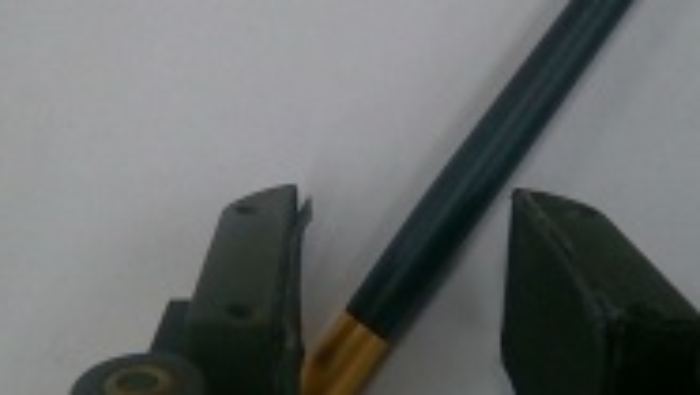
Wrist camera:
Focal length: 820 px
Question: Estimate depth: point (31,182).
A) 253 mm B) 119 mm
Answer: B

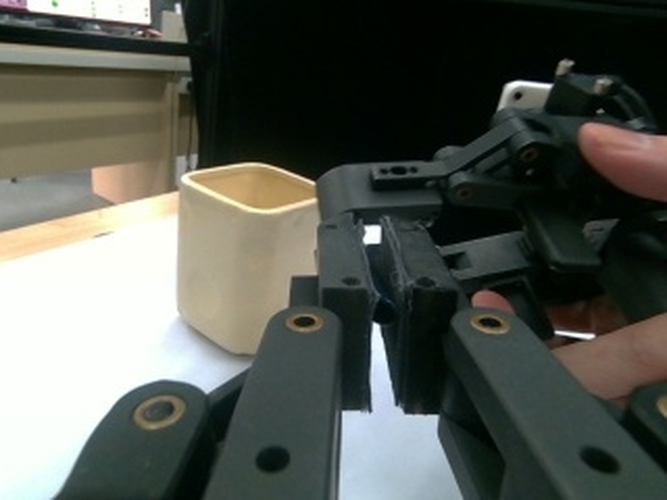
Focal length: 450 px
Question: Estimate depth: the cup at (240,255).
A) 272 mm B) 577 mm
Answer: A

